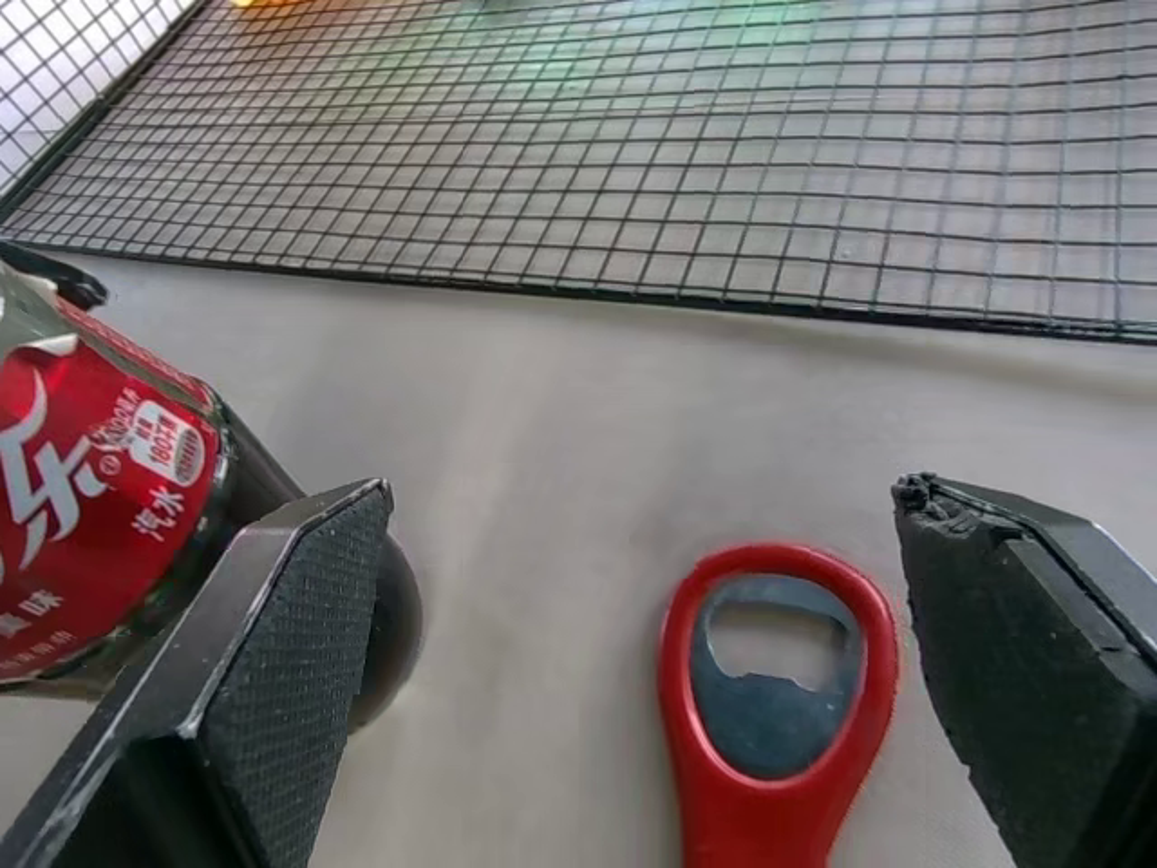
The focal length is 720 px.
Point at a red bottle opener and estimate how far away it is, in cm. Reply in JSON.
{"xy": [772, 754], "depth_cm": 13.8}
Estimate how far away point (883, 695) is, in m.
0.138
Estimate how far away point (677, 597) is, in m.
0.160
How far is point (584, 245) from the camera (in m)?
0.230
